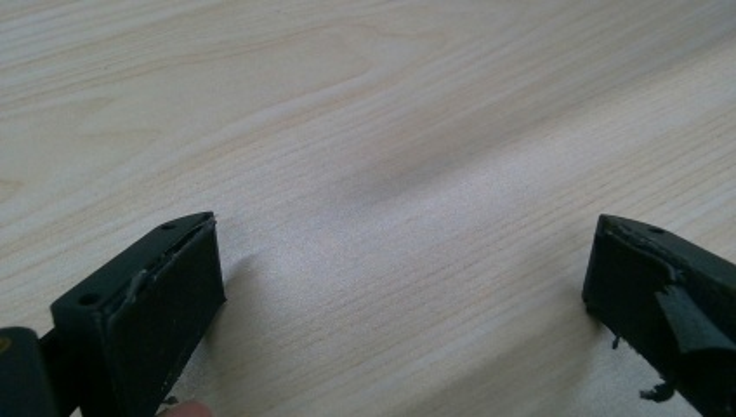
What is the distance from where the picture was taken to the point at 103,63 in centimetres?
13.3

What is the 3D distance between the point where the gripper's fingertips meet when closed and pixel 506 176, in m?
0.037

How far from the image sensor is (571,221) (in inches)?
4.27

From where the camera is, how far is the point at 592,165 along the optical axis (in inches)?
4.55

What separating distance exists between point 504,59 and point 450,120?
3.5 cm

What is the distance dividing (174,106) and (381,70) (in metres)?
0.071

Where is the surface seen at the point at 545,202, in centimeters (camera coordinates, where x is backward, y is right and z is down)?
(-11.1, 5.2, -0.2)

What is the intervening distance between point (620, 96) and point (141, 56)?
0.168 m

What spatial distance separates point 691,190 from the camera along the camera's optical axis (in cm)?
11.1

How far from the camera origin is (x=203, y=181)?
0.373 feet

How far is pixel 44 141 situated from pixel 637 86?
19.8 centimetres

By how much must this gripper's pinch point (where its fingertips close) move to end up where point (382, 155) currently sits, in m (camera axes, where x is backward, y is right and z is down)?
(-0.004, -0.005, -0.024)

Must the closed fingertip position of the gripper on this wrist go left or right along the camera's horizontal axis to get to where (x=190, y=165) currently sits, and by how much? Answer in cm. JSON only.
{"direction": "left", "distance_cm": 6.5}

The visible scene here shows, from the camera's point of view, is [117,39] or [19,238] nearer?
[19,238]

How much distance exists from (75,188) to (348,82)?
0.091 m

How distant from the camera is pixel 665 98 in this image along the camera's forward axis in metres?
0.127

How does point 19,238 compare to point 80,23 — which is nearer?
point 19,238

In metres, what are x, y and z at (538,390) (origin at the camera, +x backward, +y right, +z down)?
(-0.090, 0.041, 0.044)

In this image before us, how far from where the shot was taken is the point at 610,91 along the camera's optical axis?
0.128 metres

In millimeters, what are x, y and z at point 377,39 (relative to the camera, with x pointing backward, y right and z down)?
(-139, 3, -63)

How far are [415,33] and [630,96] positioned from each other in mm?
78

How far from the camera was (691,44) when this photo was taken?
5.41 inches

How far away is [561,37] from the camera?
5.50 inches
